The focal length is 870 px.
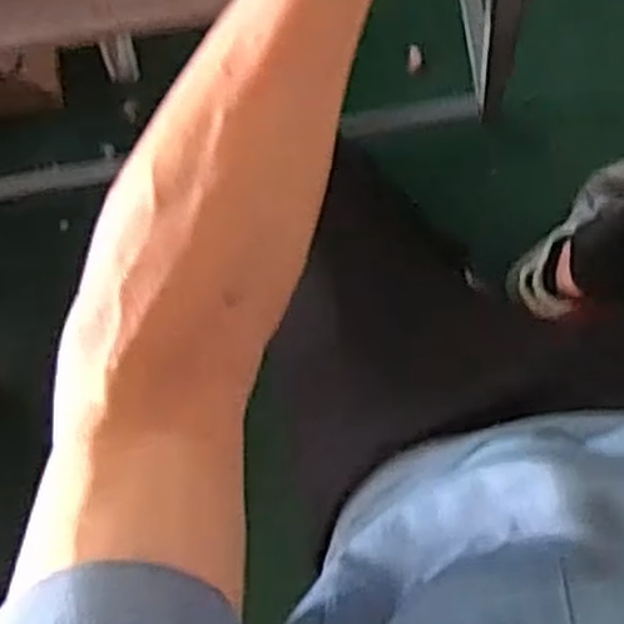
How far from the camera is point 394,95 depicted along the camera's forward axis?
3.599 ft

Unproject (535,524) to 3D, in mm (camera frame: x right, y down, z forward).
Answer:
(93, 84, 370)

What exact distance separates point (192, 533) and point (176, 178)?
12.0 centimetres

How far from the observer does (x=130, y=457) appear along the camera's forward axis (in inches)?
11.95

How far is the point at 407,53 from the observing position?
108.6 centimetres

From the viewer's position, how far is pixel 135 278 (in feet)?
1.06

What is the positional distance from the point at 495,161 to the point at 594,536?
695mm

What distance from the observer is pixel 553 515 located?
365mm

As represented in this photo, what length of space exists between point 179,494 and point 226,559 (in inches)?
1.13

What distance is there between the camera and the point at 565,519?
1.185ft

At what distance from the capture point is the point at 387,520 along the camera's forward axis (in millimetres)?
410

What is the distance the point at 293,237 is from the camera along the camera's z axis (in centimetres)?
35.8

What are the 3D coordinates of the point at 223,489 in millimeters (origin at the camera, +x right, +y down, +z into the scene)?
(-28, 59, 330)

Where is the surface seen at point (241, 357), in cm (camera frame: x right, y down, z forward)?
(-2.5, 1.5, 35.2)

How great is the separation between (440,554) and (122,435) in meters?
0.15

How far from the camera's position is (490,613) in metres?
0.29

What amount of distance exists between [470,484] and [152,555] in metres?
0.15
